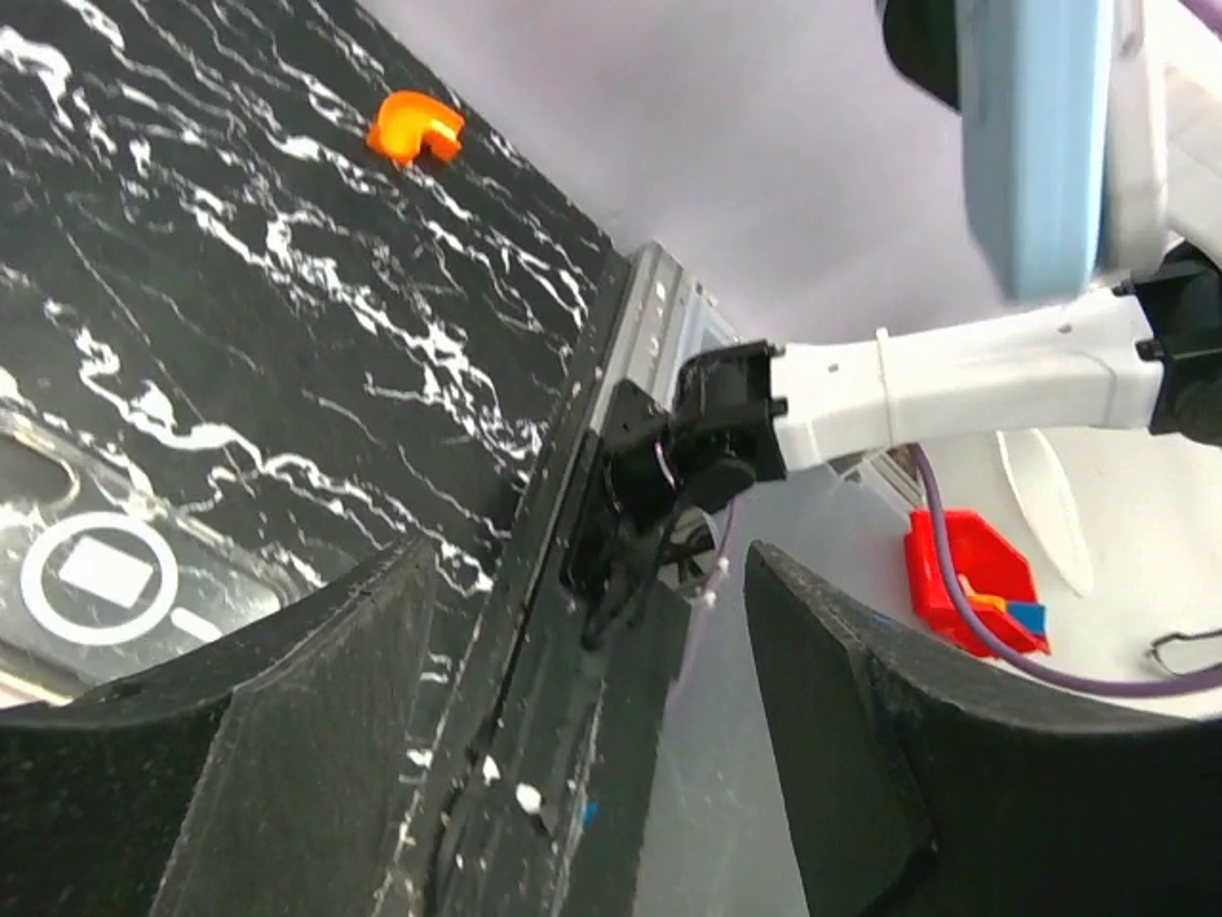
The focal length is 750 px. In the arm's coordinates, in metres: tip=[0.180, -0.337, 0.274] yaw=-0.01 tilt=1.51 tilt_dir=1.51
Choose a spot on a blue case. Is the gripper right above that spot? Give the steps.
Blue case: at (1033, 56)
Spot straight below the gripper: (196, 774)
Error right in the picture ≈ 0.016 m
Error up in the picture ≈ 0.063 m
Picture right, in the arm's axes = (cos(yaw), sin(yaw)) = (cos(-0.01), sin(-0.01)) = (1.000, -0.010)
Picture up, in the arm's axes = (-sin(yaw), cos(yaw)) = (0.010, 1.000)
Move = error right * picture right + error up * picture up = 0.016 * (1.000, -0.010) + 0.063 * (0.010, 1.000) = (0.017, 0.063) m
Target = tip + move = (0.180, -0.337) + (0.017, 0.063) = (0.197, -0.274) m
Distance to move = sqrt(0.017^2 + 0.063^2) = 0.065 m
Lined up (within 0.02 m)? 0.065 >= 0.02, so no
